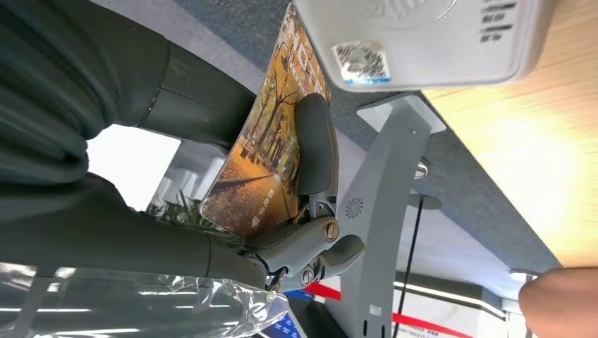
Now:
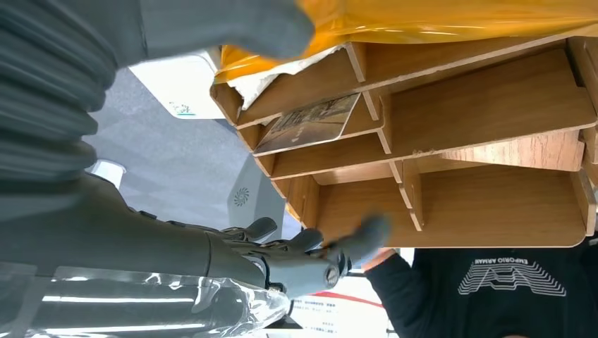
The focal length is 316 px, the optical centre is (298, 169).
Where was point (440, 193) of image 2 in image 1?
out of view
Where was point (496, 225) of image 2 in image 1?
out of view
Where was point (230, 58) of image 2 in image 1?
out of view
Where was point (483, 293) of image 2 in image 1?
out of view
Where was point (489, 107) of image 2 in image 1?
out of view
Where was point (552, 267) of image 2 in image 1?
out of view
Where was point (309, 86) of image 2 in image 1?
out of view
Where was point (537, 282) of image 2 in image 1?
out of view
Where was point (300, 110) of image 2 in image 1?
out of view
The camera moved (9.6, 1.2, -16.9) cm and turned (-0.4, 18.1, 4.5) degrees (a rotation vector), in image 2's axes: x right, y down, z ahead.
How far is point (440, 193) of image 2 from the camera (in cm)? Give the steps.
Match in image 1: out of view, so can't triangulate
Estimated depth ≈ 25.0 cm
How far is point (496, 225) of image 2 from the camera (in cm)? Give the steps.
Match in image 1: out of view, so can't triangulate
Estimated depth ≈ 21.9 cm
